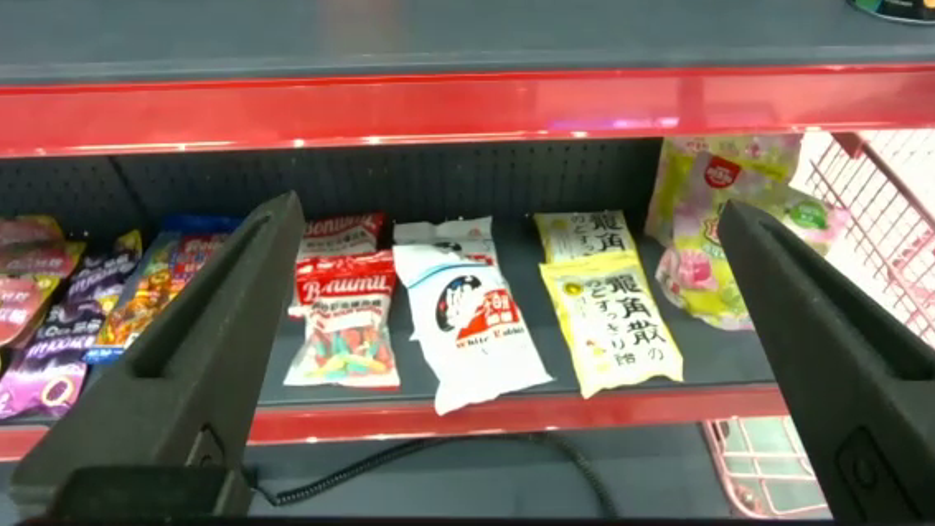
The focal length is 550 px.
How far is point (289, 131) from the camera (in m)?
0.31
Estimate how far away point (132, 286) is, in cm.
64.0
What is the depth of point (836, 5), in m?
0.36
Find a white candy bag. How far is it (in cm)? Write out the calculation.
Position in the image: (472, 335)
Edge pixels: (451, 252), (495, 398)
Span in pixels = sqrt((495 - 451)**2 + (398 - 252)**2) = 152 px
Real span ~ 17.0 cm
Depth = focal length * real span / span in pixels = 550 * 17.0 / 152 = 61.5 cm
